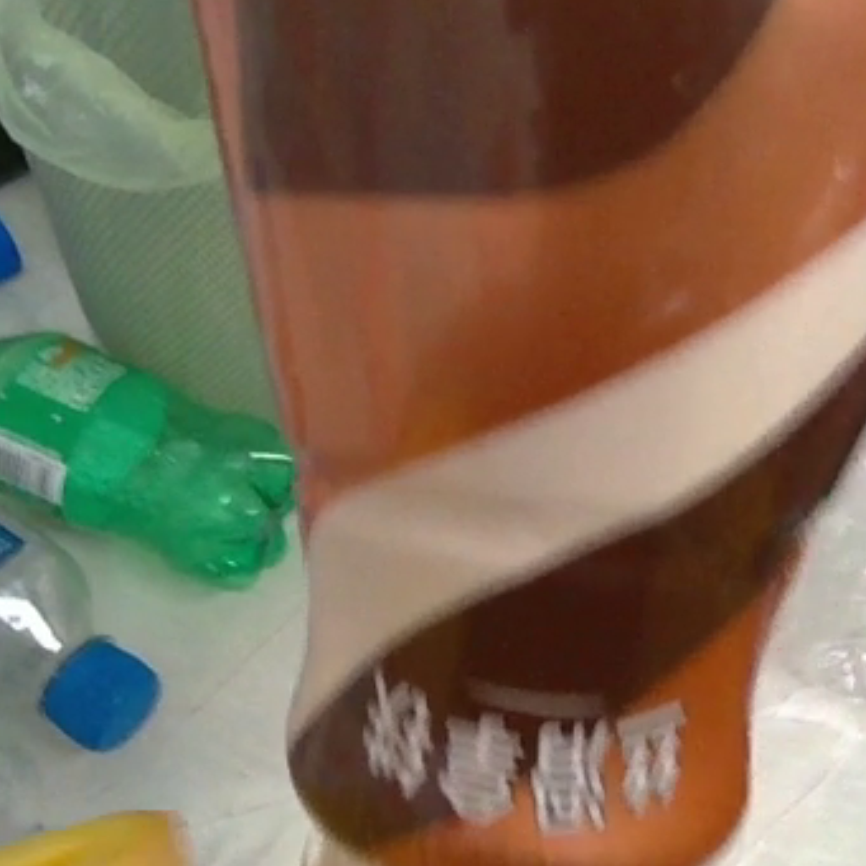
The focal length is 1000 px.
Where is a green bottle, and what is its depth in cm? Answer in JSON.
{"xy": [59, 427], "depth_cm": 33.0}
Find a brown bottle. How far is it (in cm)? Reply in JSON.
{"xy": [613, 166], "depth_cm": 5.4}
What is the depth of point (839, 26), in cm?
5.2
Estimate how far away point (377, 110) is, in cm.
5.6
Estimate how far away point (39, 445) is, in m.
0.330
